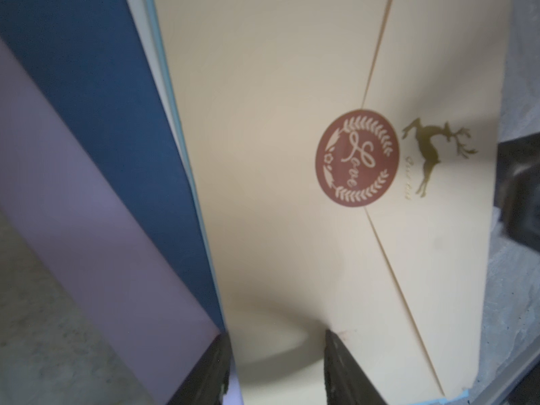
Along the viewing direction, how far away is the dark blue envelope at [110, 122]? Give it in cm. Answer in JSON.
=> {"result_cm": 7.2}
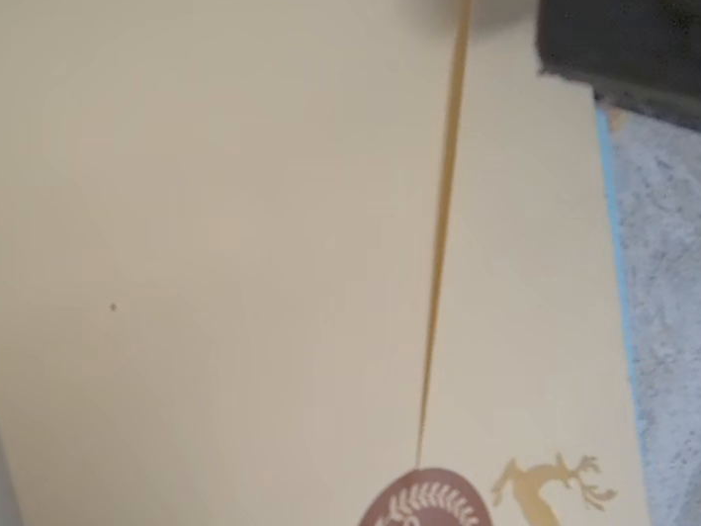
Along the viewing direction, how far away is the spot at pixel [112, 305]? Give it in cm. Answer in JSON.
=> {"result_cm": 8.4}
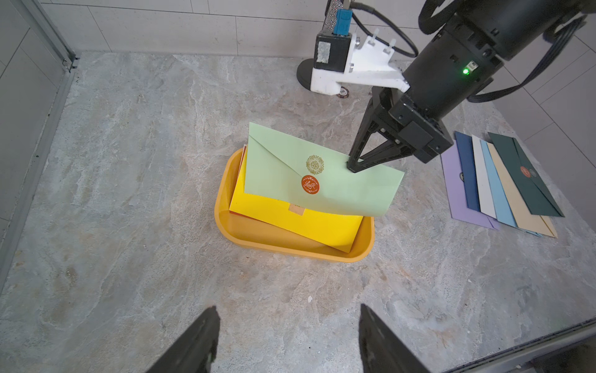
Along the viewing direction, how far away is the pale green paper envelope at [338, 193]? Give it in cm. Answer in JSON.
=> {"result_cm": 30.0}
